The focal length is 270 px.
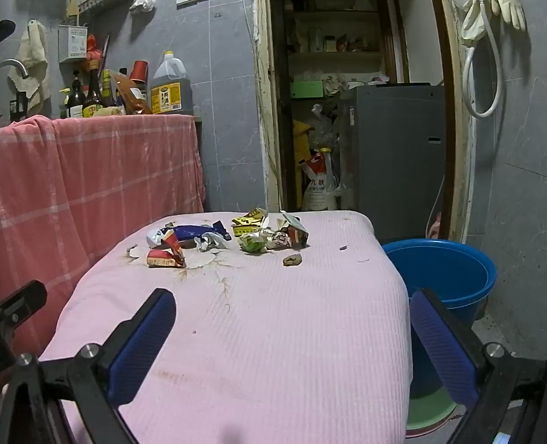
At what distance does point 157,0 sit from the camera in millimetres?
728

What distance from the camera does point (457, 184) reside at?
85.2cm

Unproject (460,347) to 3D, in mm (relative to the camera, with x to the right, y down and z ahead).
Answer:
(57, 39, 63)

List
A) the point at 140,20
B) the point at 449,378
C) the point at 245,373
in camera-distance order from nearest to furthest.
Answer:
the point at 449,378 < the point at 245,373 < the point at 140,20

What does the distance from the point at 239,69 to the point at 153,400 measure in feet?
3.00

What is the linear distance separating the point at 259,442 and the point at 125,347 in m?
0.13

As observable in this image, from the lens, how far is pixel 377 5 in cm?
156.0

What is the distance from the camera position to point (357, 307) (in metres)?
0.26

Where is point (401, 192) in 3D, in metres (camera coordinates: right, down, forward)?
(0.624, -0.143, 1.230)

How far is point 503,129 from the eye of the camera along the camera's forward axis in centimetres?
65.3

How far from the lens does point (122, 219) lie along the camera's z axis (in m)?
0.51

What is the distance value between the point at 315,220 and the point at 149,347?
1.427ft

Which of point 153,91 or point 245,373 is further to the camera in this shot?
point 153,91

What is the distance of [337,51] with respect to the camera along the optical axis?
181.1 centimetres

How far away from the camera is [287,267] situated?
0.34 metres

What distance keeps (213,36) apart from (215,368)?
969mm

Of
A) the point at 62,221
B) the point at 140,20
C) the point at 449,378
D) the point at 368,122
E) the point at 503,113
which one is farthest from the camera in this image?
the point at 368,122

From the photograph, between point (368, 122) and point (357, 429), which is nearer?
point (357, 429)

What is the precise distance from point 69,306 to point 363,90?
4.187ft

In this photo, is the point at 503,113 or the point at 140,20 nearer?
the point at 503,113

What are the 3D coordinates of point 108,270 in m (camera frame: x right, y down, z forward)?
(-0.249, 0.074, 0.352)

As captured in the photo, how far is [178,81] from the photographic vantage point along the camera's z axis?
2.517 ft

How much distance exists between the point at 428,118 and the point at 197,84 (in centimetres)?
105.3
